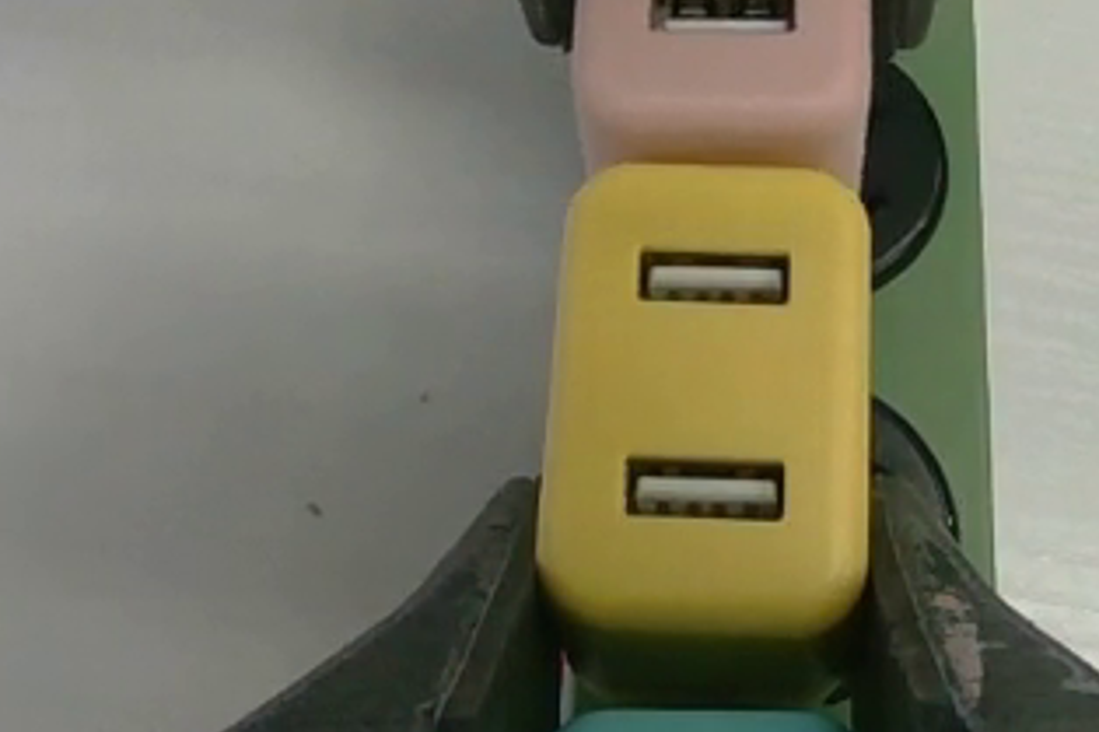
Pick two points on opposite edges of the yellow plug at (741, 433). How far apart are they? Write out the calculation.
True span ≈ 2.5 cm
Endpoints: (548, 427), (869, 438)
Span in the image = √((869 − 548)² + (438 − 427)²) = 321 px
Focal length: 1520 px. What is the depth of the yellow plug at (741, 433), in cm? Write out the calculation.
Distance = focal length × true span / span in the image = 1520 × 2.5 / 321 = 11.8 cm
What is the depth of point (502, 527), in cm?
12.6
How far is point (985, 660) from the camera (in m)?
0.097
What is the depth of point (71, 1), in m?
0.227
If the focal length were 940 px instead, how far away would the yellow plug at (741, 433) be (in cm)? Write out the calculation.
Distance = focal length × true span / span in the image = 940 × 2.5 / 321 = 7.3 cm
